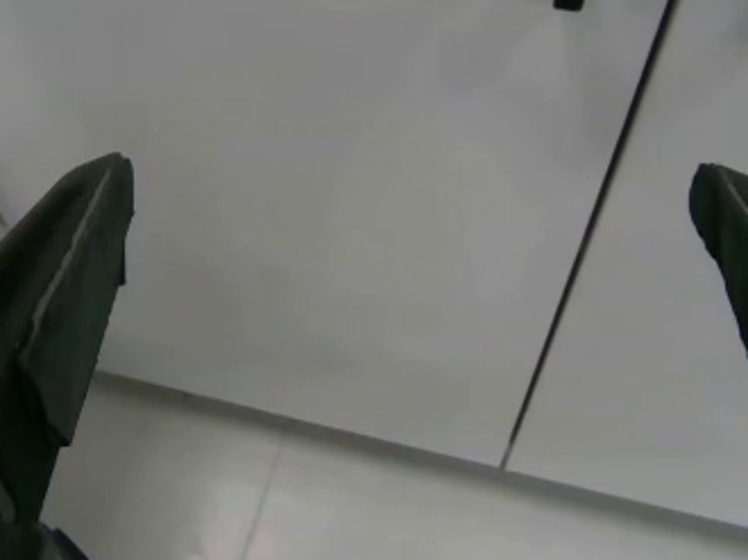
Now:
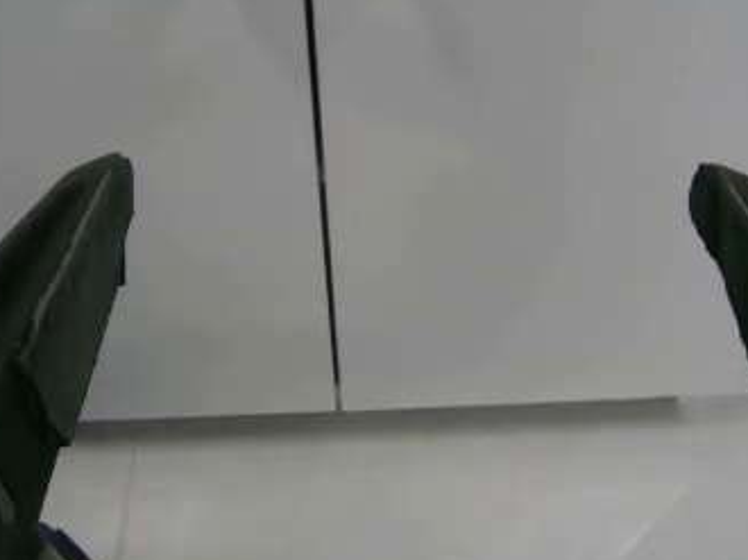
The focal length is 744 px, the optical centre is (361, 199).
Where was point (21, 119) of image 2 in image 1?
[307, 127]
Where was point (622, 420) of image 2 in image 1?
out of view
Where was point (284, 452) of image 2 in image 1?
[426, 486]
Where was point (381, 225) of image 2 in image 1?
[623, 307]
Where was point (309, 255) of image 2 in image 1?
[535, 316]
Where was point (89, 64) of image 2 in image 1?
[393, 93]
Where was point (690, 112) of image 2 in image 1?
out of view
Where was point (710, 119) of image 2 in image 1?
out of view
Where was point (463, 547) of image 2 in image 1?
out of view
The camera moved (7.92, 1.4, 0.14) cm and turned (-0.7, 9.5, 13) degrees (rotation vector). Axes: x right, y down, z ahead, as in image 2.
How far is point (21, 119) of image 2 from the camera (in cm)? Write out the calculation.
Match in image 1: (307, 127)
Lens distortion: small
With the camera's turn undone = (307, 127) rotated by (0.7, -9.5, -13) degrees = (165, 144)
Disparity in x = 165 - 21 = 144 px
Pixels from centre = 165 - 361 = -196 px
Depth = (focal length * move right - pixels from centre * move ahead) / disparity = (744 * 7.92 - (-196) * 0.14) / 144 = (5892.48 - (-27.44)) / 144 = 5919.92 / 144 = 41.1 cm
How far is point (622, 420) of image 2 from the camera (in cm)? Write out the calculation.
Match in image 1: out of view, so can't triangulate
Depth: about 73.8 cm
